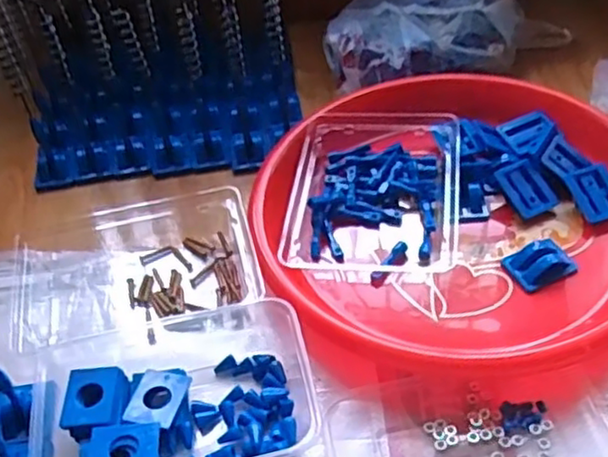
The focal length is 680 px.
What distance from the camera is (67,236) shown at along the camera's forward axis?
56.2cm

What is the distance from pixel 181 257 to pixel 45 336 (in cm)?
11.6

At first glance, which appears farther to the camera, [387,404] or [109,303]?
[109,303]

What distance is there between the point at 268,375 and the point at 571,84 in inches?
16.56

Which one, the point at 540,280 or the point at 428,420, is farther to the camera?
the point at 540,280

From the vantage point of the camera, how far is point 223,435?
1.342 feet

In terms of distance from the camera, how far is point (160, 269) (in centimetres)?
52.4

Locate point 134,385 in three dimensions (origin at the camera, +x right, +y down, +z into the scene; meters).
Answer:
(-0.109, 0.101, 0.428)

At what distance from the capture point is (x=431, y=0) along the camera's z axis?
2.195 ft

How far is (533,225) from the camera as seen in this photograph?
52.1 centimetres

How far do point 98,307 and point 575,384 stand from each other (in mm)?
336

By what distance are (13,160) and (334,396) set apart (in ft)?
1.297

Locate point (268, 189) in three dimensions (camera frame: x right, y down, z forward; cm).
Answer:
(-2.8, -2.9, 52.6)

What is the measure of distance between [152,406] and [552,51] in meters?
0.527

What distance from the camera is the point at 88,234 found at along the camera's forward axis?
0.563 metres

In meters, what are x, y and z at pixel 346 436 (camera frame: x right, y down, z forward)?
(0.026, 0.128, 0.406)

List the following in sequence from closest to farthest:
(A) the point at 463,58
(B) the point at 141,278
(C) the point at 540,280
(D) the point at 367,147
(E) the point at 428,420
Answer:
1. (E) the point at 428,420
2. (C) the point at 540,280
3. (B) the point at 141,278
4. (D) the point at 367,147
5. (A) the point at 463,58

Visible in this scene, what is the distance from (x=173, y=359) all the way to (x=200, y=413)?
5.5 cm

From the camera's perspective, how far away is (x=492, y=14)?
653 millimetres

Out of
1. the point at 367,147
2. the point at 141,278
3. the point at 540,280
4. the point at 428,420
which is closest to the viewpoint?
the point at 428,420

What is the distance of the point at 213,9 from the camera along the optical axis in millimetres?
628

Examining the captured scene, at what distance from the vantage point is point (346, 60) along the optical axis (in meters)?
0.629

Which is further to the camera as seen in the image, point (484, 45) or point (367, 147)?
point (484, 45)
